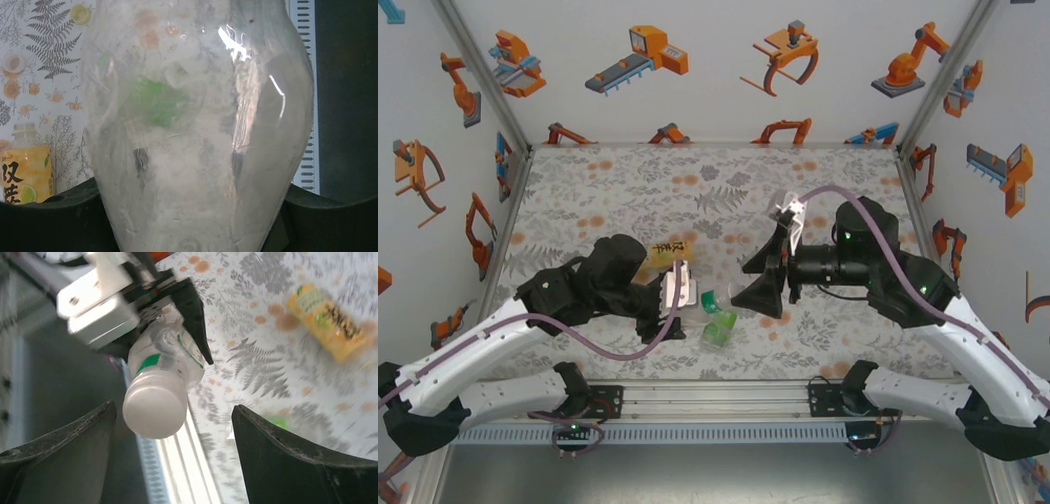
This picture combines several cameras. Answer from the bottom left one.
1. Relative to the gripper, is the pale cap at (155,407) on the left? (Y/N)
Y.
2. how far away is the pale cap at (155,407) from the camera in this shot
15.0 cm, roughly.
